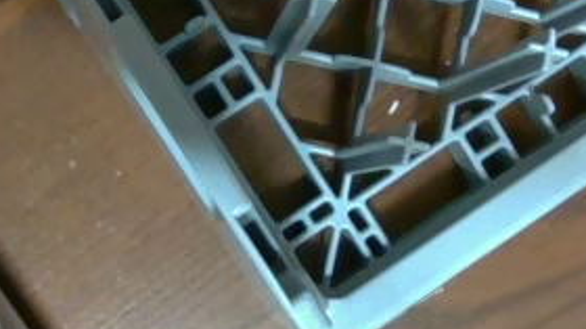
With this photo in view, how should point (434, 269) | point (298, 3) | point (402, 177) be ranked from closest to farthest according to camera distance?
1. point (298, 3)
2. point (434, 269)
3. point (402, 177)

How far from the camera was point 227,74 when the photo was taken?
0.921ft

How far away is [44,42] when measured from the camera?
0.289 meters

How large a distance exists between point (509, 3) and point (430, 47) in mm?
38

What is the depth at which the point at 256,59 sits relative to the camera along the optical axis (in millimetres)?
293

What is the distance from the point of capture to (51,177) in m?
0.286

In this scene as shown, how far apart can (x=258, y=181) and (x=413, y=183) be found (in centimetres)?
6.9

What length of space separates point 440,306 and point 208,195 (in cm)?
13.6

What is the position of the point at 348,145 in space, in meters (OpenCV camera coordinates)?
(0.023, -0.007, 0.295)

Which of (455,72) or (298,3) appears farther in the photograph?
(455,72)

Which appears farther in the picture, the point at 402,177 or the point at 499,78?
the point at 402,177

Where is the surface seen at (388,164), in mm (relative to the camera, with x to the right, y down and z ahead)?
(38, 1, 281)

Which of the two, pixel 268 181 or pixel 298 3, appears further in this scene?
pixel 268 181

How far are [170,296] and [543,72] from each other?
0.584 ft

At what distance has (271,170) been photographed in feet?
0.965

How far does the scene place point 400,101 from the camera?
1.005 feet

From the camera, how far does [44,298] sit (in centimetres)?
28.3

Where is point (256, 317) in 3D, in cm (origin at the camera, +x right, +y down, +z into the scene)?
(-1.6, 6.8, 29.6)

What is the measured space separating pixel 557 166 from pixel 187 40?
0.525ft

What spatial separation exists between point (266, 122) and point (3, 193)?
0.384ft

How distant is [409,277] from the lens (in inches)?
10.85

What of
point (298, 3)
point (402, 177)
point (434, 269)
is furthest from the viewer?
point (402, 177)

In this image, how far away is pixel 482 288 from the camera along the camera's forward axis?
1.017 ft
